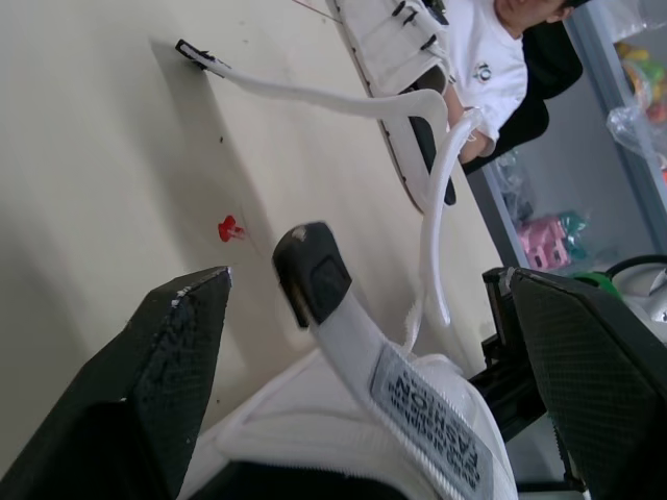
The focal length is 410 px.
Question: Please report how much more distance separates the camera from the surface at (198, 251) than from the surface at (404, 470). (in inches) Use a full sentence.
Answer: In this image, the surface at (198, 251) is behind the surface at (404, 470) by roughly 1.9 in.

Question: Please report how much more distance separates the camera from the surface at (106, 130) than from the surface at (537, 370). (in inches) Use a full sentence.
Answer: In this image, the surface at (106, 130) is behind the surface at (537, 370) by roughly 1.3 in.

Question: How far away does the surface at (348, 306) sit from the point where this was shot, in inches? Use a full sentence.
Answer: The surface at (348, 306) is at a depth of 3.6 in.

